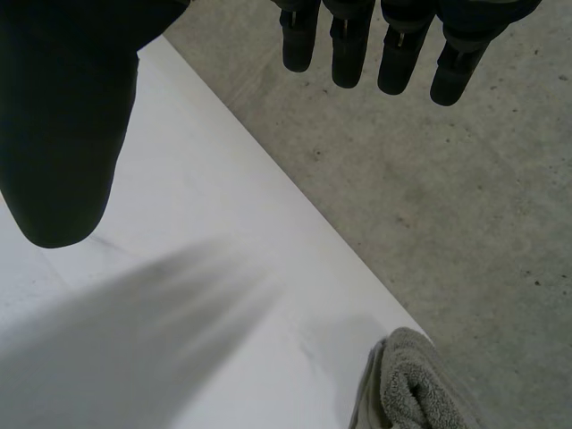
Could you figure out which of pixel [365, 274] and the grey towel at [413, 387] is farther away? Answer in a sentence. Answer: I'd go with pixel [365, 274].
Tell me if pixel [134, 366] is nearer to the camera than 41 centimetres. (yes/no) Answer: Yes
Depth estimate for pixel [441, 130], please. Answer in centimeters. No need to be exact. Tell me briefly. Answer: Estimated at 62 centimetres.
Pixel [374, 392] is how far from the camera in centimeters? No need to be exact. Tell me briefly. Answer: About 33 centimetres from the camera.
